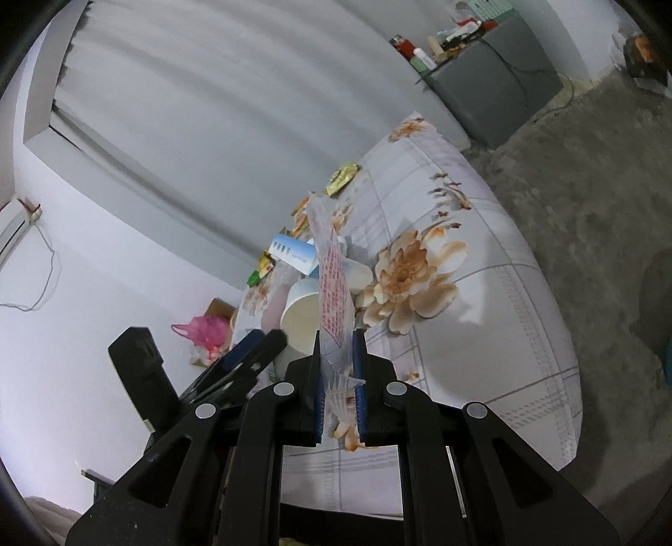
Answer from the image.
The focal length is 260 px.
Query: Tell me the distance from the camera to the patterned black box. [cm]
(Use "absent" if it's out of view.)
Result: absent
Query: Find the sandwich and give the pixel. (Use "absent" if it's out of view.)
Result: absent
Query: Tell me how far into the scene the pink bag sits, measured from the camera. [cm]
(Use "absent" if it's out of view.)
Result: 133.5
